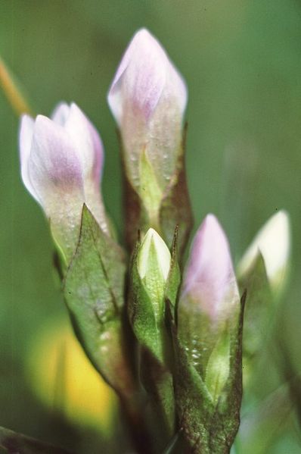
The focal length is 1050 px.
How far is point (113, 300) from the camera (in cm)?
9.0
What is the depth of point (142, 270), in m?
0.085
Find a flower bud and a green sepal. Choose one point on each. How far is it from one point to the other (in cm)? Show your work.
Flower bud: pixel (149, 118), depth ~ 9.0 cm
Green sepal: pixel (98, 302), depth ~ 8.9 cm
Gap across the image ~ 1.6 cm
Depth gap = 9.0 - 8.9 = 0.1 cm
Straight-line distance = sqrt(gap across the image**2 + depth gap**2) = sqrt(1.6**2 + 0.1**2) = 1.6 cm
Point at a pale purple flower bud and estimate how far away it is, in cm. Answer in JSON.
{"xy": [209, 305], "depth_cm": 8.3}
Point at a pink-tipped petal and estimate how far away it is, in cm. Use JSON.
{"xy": [210, 270], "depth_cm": 8.2}
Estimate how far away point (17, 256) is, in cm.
12.8
